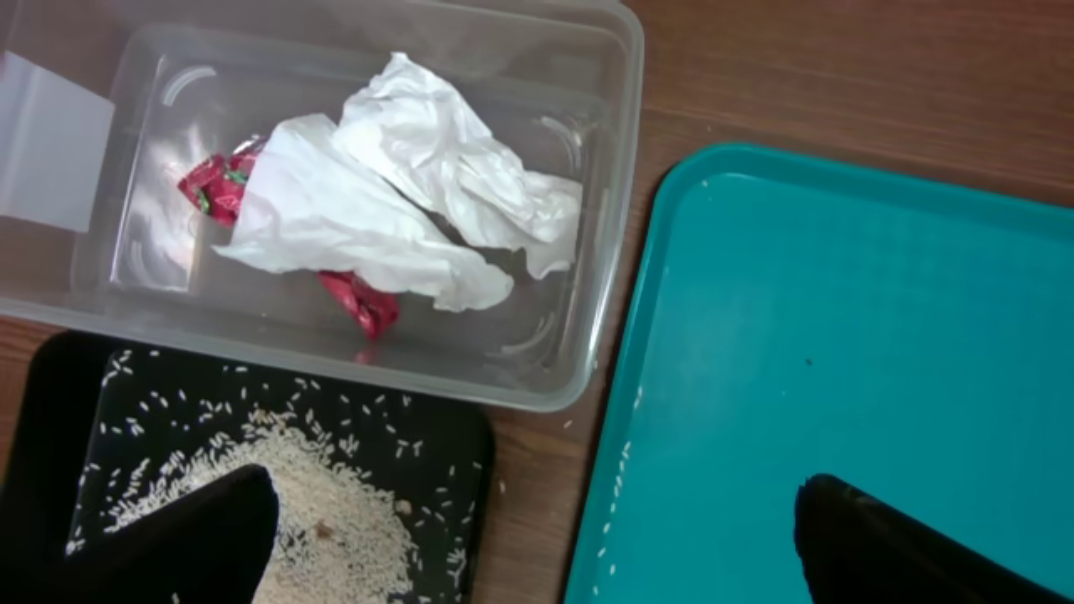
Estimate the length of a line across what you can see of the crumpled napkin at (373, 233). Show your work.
Physical span: about 15.9 cm
Opposite edges: (250, 174), (506, 296)
Span in pixels = sqrt((506 - 250)^2 + (296 - 174)^2) = 284 px
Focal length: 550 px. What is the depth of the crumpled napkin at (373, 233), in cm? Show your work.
Distance = focal length * physical span / span in pixels = 550 * 15.9 / 284 = 30.8 cm
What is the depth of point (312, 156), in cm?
30.6
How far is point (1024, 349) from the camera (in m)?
0.319
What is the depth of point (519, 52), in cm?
29.3
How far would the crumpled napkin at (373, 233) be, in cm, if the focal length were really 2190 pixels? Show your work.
Distance = focal length * physical span / span in pixels = 2190 * 15.9 / 284 = 122.6 cm
